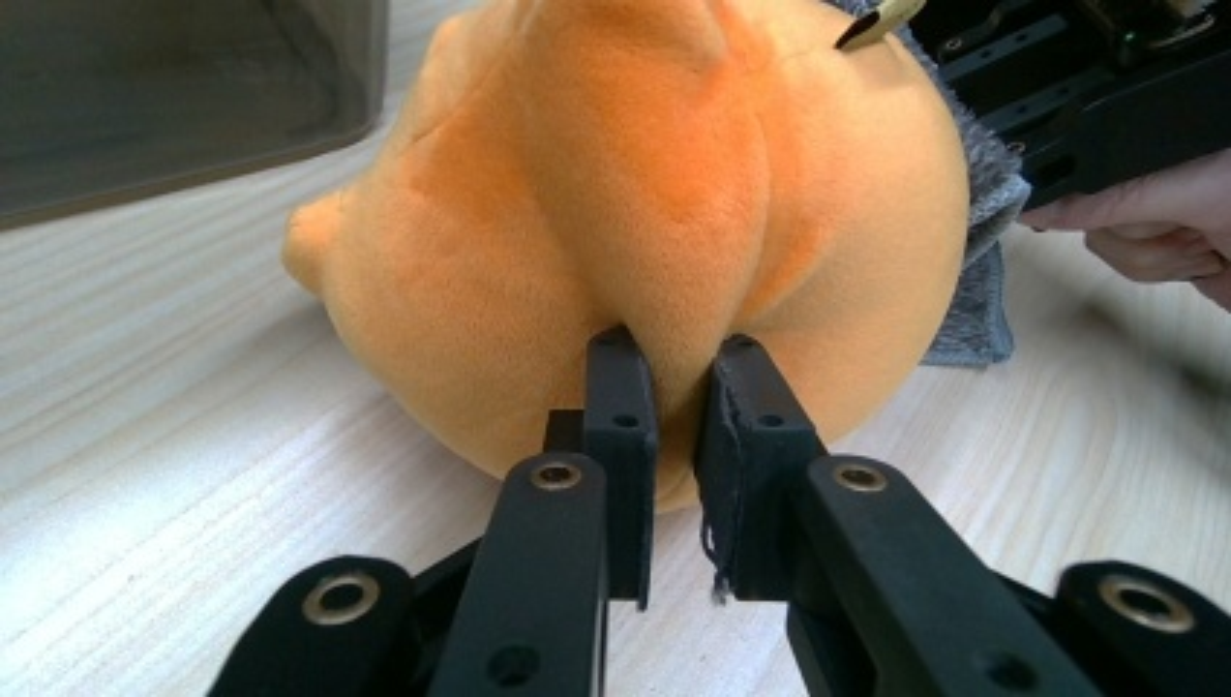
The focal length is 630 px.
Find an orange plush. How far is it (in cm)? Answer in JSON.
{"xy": [660, 169], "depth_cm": 9.0}
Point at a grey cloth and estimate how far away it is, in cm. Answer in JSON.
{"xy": [971, 341], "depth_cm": 23.1}
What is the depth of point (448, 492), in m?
0.159
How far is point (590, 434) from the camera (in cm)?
7.9
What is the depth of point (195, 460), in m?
0.149
